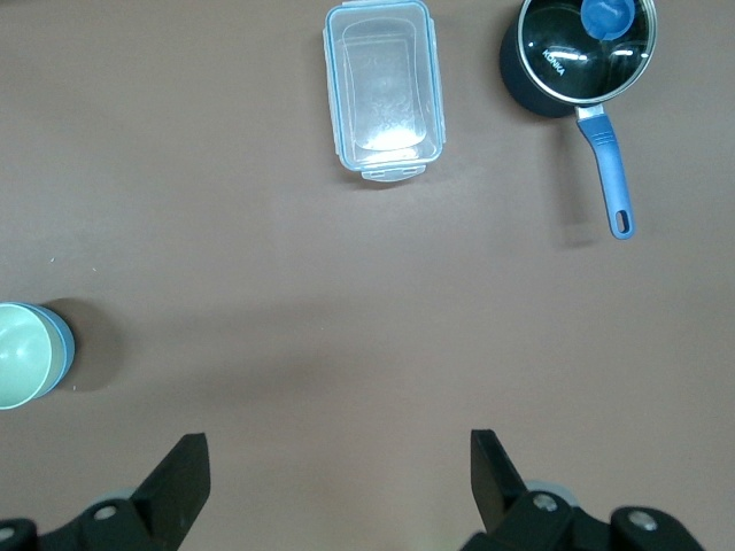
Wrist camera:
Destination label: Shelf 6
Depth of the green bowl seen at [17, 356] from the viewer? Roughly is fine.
Around 619mm
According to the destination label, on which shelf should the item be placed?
Shelf 6
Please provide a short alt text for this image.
A lidded pan, a clear container and stacked cups rest on a plain surface in front of dark gripper fingers.
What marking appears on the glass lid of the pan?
White lettering
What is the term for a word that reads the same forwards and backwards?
A palindrome
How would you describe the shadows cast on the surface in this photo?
Soft and diffuse
